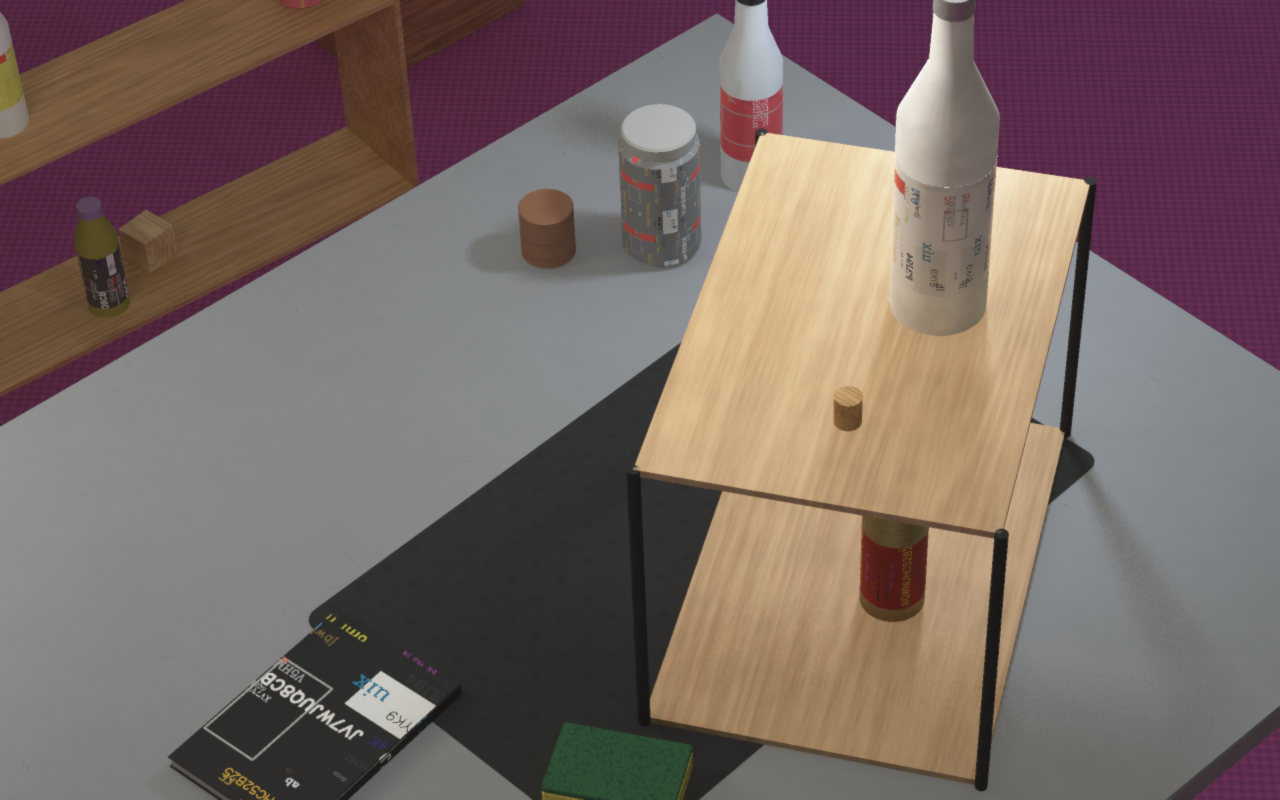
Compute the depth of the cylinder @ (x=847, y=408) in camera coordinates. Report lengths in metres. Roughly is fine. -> 2.2
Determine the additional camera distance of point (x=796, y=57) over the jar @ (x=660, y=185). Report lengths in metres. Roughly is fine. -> 1.8
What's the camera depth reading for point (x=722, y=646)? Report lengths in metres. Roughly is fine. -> 2.4
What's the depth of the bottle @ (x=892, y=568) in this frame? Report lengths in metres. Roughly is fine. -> 2.4
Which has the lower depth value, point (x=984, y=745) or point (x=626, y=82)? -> point (x=984, y=745)
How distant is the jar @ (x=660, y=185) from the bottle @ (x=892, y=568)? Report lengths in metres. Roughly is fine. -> 0.5
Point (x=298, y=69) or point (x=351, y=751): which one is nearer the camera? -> point (x=351, y=751)
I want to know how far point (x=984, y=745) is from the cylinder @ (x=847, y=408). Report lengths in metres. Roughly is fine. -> 0.3
